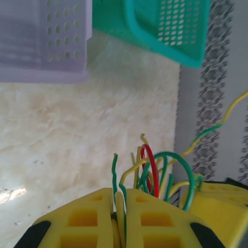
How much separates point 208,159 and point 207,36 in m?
0.37

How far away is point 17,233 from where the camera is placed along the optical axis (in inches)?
9.83

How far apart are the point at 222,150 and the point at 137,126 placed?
0.32m

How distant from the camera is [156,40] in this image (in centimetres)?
26.0

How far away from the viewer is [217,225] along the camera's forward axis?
5.24 inches

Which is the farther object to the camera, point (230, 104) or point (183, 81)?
point (183, 81)

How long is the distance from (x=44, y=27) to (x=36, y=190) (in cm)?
20.5

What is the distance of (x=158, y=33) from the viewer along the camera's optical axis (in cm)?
43.5

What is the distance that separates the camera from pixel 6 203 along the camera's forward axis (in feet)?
0.77

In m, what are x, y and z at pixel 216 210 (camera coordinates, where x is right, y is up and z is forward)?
(0.061, -0.057, 0.135)

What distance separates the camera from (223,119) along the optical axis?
59.3cm

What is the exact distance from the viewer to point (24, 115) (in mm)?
240

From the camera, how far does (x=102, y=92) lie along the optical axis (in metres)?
0.34

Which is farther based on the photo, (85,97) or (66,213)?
(85,97)

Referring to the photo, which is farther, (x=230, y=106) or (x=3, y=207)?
(x=230, y=106)

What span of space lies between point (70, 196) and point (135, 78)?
0.25m

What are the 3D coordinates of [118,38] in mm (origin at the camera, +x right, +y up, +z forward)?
(-9, 150, 358)
